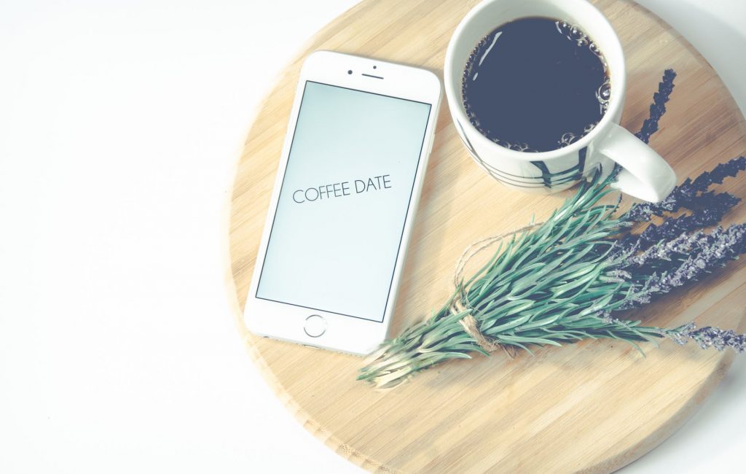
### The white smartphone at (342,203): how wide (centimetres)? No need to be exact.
Somewhere near 7 cm.

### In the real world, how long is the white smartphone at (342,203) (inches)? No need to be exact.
It's 6 in long.

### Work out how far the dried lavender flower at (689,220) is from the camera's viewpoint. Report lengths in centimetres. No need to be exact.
Somewhere near 43 cm.

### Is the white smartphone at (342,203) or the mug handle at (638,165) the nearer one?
That's the mug handle.

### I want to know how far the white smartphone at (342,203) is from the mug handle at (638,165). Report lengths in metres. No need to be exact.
roughly 0.15 m

